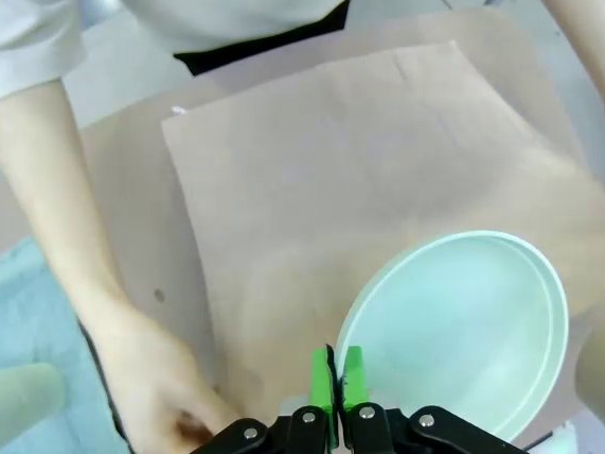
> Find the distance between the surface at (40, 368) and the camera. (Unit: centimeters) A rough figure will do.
36 cm
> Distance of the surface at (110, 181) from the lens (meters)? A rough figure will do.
0.41 m
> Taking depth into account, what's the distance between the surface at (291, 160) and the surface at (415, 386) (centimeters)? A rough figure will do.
31 cm
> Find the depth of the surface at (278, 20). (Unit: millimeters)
401 mm
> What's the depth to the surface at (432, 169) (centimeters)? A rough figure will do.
41 cm
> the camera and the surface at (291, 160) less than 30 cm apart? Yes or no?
no
